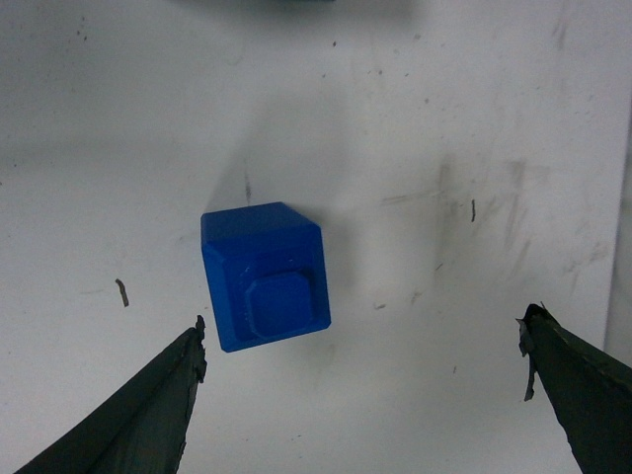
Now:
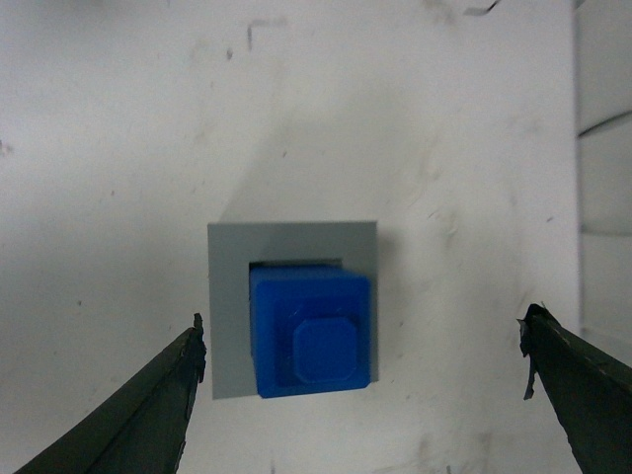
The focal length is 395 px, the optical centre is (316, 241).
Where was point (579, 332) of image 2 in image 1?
[628, 35]
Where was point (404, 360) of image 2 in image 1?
[415, 49]
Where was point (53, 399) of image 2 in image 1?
out of view
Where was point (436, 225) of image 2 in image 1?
out of view
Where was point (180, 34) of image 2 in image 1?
out of view
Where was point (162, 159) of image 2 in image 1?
out of view
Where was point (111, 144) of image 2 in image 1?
out of view
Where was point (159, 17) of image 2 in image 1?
out of view
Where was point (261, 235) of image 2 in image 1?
out of view
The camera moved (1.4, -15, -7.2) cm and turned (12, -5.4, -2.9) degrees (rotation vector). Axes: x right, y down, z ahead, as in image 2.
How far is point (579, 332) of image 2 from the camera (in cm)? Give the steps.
Match in image 1: (628, 35)
Lens distortion: small
Without the rotation = (628, 35) rotated by (-12, 5.4, 2.9) degrees = (672, 136)
Shift in y = 136 - 332 = -196 px
Pixels from centre = 136 - 241 = -105 px
Depth = (focal length · move down - pixels from centre · move ahead) / shift = (395 · (-15) - (-105) · (-7.2)) / (-196) = (-5925 - 756) / (-196) = -6681 / (-196) = 34.1 cm
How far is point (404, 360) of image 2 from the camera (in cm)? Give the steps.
Match in image 1: (415, 49)
Lens distortion: small
Without the rotation = (415, 49) rotated by (-12, 5.4, 2.9) degrees = (454, 145)
Shift in y = 145 - 360 = -215 px
Pixels from centre = 145 - 241 = -96 px
Depth = (focal length · move down - pixels from centre · move ahead) / shift = (395 · (-15) - (-96) · (-7.2)) / (-215) = (-5925 - 691.2) / (-215) = -6616.2 / (-215) = 30.8 cm
